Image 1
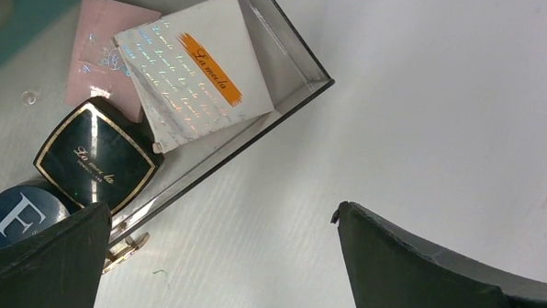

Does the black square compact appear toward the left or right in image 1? Left
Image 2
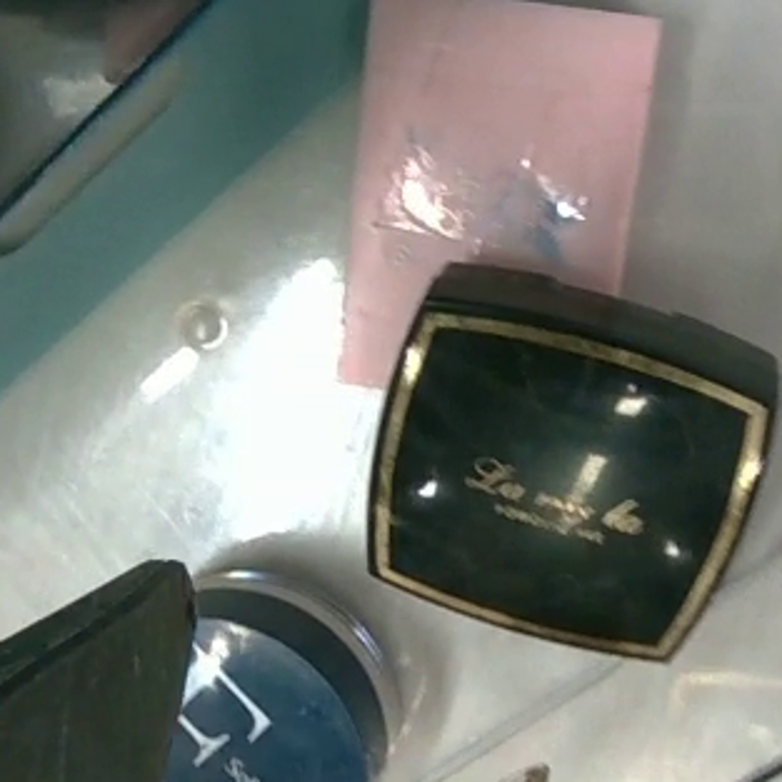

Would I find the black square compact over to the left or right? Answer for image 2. Right
